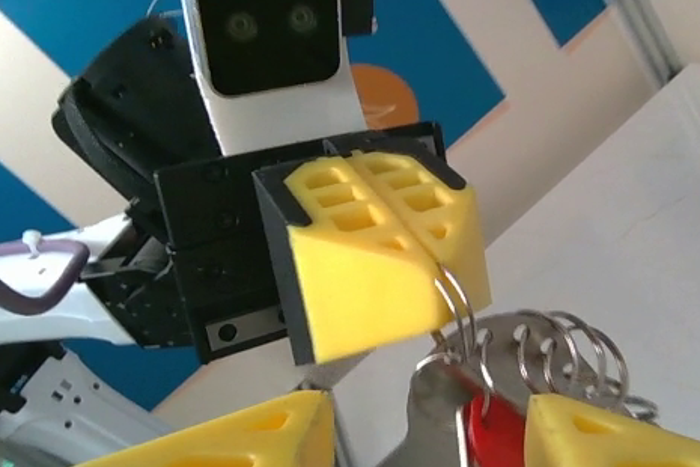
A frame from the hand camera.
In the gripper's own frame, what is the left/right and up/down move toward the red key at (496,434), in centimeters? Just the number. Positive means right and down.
1.5, 3.3
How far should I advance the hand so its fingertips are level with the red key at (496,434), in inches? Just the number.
1.1
